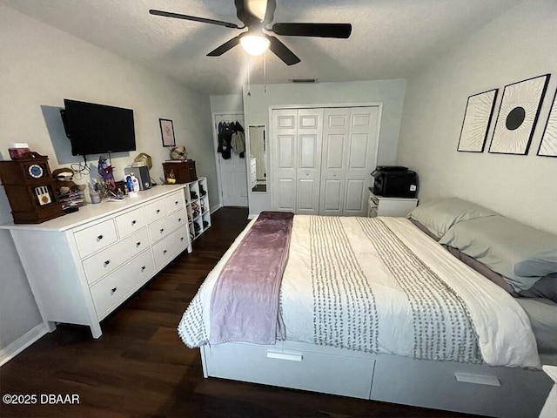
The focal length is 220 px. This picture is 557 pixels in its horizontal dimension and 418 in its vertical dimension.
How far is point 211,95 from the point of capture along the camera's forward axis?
4.41 m

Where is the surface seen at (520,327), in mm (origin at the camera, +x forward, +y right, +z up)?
(1004, 1095, -539)

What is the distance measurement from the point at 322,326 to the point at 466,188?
1.89 metres

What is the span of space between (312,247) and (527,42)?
1.98 meters

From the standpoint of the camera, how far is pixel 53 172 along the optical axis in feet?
5.83

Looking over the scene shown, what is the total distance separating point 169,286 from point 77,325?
0.74 meters

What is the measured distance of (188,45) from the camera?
84.8 inches

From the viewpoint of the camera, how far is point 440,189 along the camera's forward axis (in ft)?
7.90

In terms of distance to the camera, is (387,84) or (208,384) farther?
(387,84)

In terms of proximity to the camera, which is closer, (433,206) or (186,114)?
(433,206)

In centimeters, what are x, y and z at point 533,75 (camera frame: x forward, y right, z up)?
(143, 164, 86)

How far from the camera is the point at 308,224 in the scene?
2.20 meters

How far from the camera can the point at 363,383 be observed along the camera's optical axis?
128 centimetres

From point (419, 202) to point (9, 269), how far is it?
4003 millimetres

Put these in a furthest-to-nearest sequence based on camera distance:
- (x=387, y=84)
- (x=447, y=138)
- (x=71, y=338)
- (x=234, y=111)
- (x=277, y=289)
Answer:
(x=234, y=111), (x=387, y=84), (x=447, y=138), (x=71, y=338), (x=277, y=289)

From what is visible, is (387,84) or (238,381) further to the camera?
(387,84)

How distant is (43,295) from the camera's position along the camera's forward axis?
1705mm

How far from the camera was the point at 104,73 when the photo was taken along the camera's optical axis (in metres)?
2.26

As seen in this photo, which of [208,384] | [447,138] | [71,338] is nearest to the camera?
[208,384]

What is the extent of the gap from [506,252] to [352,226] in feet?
3.53

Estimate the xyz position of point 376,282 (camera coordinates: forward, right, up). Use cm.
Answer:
(123, 54, -41)

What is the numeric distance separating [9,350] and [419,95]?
15.8 ft

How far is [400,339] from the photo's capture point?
1089 mm
